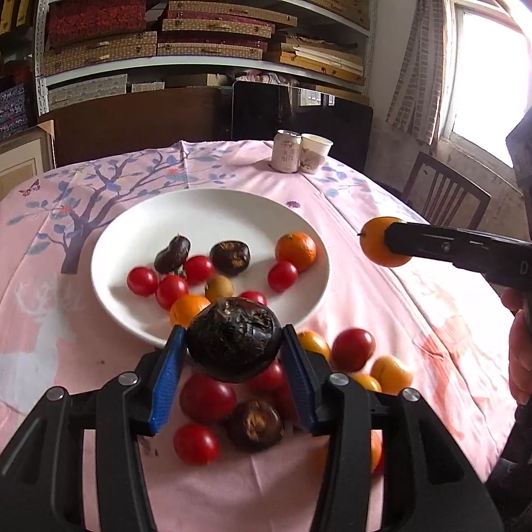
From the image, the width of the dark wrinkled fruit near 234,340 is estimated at 42 mm.
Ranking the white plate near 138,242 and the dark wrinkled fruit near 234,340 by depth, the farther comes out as the white plate.
